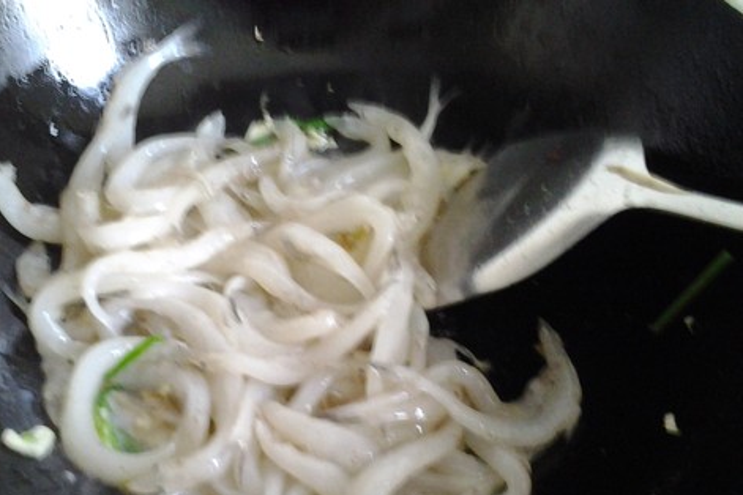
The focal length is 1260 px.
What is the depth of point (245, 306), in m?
0.427
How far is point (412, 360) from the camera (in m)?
0.420
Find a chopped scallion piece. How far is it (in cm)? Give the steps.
Pixel: (104, 405)
Opposite edges: (106, 446), (142, 339)
Apparent span = sqrt((142 - 106)^2 + (446 - 339)^2) = 113 px
Physical span ≈ 3.7 cm
Depth = focal length * physical span / apparent span = 1260 * 3.7 / 113 = 41.3 cm
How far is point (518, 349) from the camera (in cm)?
43.2
